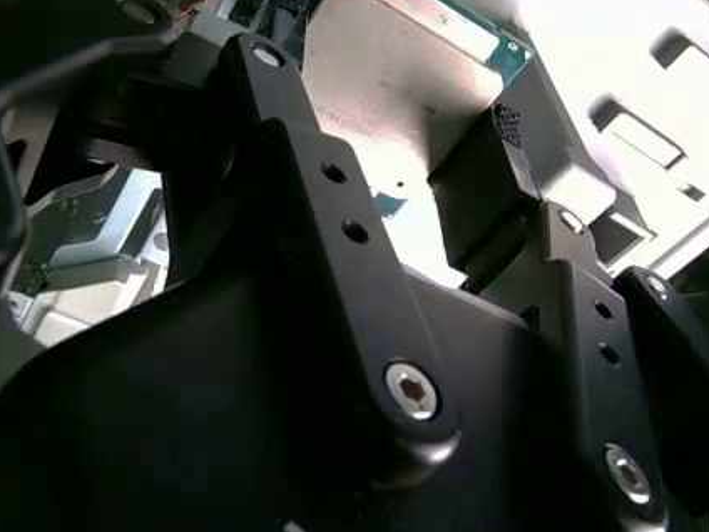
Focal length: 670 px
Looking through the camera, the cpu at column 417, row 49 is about 149 mm away.
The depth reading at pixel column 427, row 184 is 172 mm.
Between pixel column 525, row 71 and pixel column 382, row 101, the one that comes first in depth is pixel column 382, row 101.
